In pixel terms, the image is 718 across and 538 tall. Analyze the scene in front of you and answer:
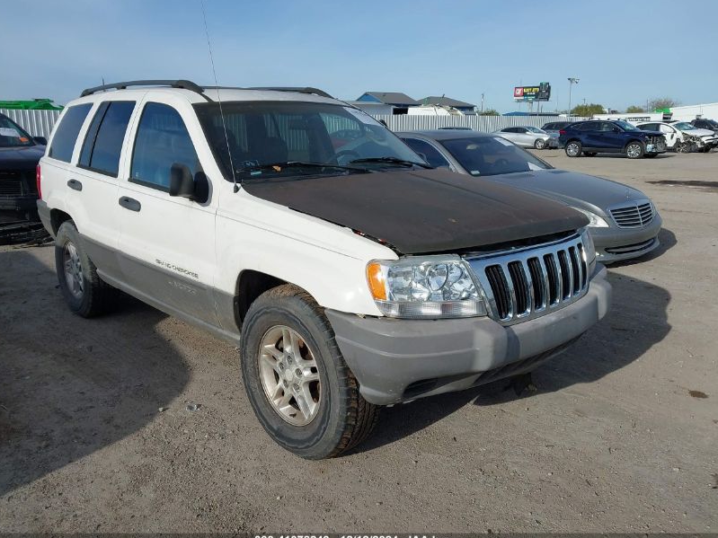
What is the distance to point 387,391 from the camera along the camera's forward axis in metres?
2.85

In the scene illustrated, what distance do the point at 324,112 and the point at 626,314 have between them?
322 centimetres

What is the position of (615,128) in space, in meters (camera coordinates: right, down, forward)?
(10.81, -5.92, 26.22)

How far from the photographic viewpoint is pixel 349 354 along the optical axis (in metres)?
2.86

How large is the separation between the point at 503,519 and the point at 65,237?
4.45 meters

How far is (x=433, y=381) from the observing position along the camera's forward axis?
294 cm

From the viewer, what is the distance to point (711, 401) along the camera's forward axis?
3946 millimetres

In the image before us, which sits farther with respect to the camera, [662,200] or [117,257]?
[662,200]

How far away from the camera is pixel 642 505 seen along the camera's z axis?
115 inches

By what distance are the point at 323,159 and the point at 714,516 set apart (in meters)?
2.94

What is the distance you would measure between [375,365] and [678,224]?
8.90m

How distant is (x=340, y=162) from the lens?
4.18m

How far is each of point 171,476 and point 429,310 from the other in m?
1.59

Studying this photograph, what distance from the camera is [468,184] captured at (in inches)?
155

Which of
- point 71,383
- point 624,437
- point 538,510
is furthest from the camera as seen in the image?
point 71,383

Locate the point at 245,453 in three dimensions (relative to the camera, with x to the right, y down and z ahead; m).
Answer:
(-0.62, 1.01, 3.41)

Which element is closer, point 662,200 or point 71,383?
point 71,383

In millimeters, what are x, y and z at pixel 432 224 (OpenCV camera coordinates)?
(362, -221, 3050)

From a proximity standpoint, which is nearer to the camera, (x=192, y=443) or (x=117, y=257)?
(x=192, y=443)

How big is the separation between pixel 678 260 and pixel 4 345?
287 inches

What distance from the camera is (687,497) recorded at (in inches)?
117

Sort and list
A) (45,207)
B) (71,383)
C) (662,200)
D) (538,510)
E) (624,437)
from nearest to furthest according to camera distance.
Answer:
(538,510) → (624,437) → (71,383) → (45,207) → (662,200)

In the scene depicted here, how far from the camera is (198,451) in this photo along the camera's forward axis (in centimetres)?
344
